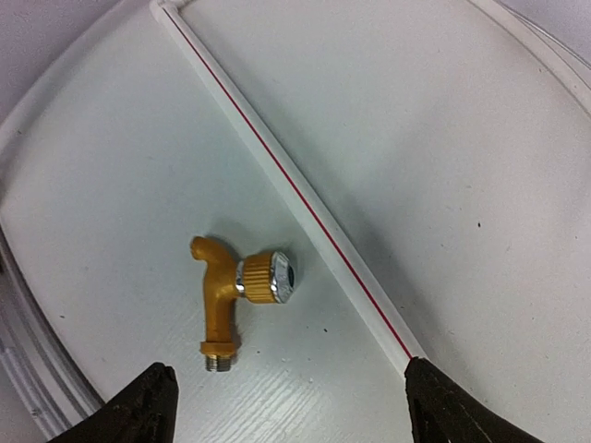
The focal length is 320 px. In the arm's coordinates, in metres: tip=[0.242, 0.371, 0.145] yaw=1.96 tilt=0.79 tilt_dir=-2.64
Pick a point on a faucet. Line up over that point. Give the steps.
Faucet: at (261, 279)
Spot straight below the gripper: (313, 347)
Gap right in the image ≈ -0.034 m
Gap up in the image ≈ 0.051 m
Image right, in the arm's axes = (cos(yaw), sin(yaw)) = (cos(1.96), sin(1.96)) = (-0.379, 0.925)
Image up, in the arm's axes = (-sin(yaw), cos(yaw)) = (-0.925, -0.379)
Move = gap right × image right + gap up × image up = -0.034 × (-0.379, 0.925) + 0.051 × (-0.925, -0.379) = (-0.034, -0.051) m
New position = tip + move = (0.242, 0.371) + (-0.034, -0.051) = (0.208, 0.320) m
Distance to move = √((-0.034)² + (-0.051)²) = 0.061 m
Lined up before the move (within 0.02 m)? 0.061 ≥ 0.02, so no
